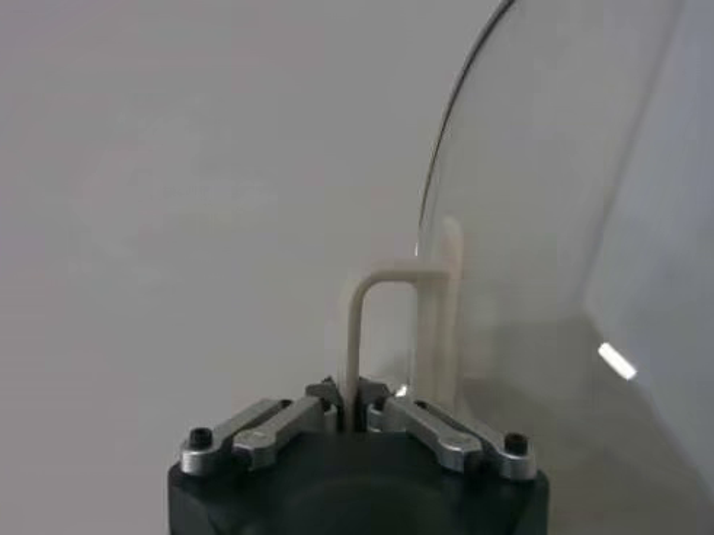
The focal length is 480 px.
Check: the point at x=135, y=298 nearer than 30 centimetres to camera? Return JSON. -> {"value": false}
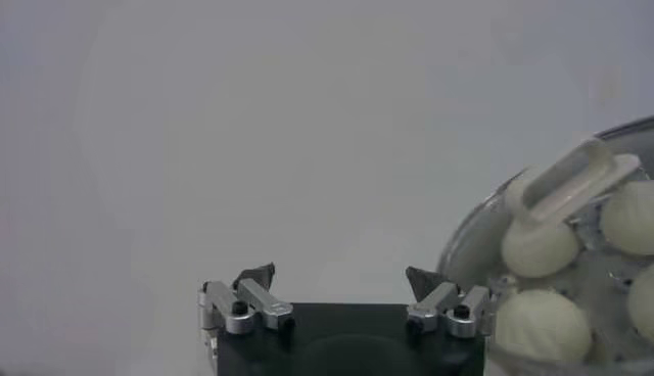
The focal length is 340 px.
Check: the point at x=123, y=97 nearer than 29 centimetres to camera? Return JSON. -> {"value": false}
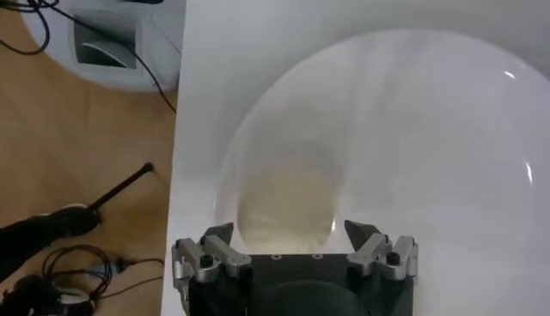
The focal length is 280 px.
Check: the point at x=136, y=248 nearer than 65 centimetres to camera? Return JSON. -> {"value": false}
